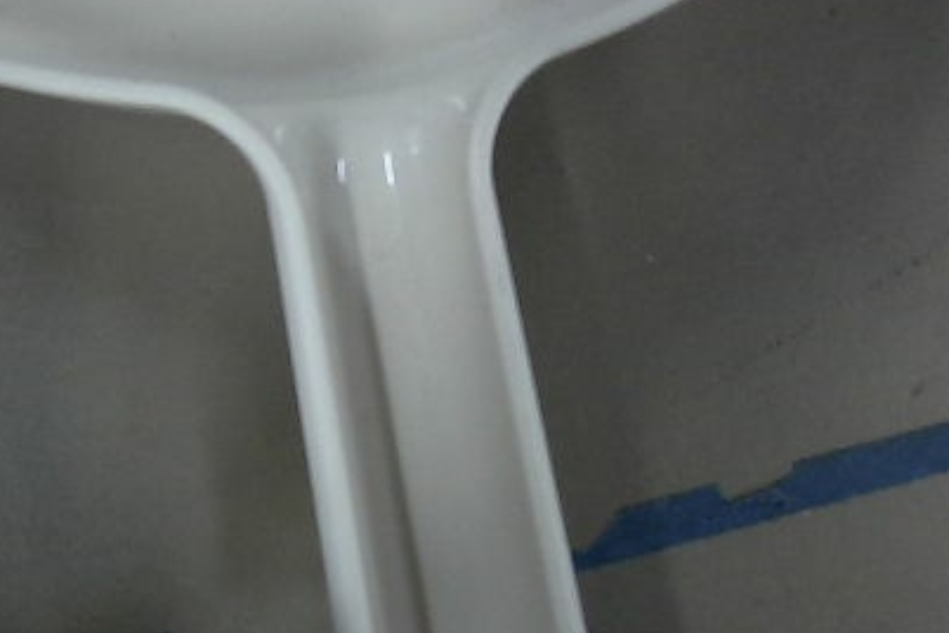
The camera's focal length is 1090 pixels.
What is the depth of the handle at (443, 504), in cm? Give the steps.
Actual size ≈ 2.9 cm
Opposite edges: (321, 525), (554, 487)
Size in the image = √((554 − 321)² + (525 − 487)²) = 236 px
Depth = focal length × actual size ÷ size in the image = 1090 × 2.9 ÷ 236 = 13.4 cm
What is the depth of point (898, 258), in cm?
21.8
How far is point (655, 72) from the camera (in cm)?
21.2
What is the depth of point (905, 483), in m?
0.220
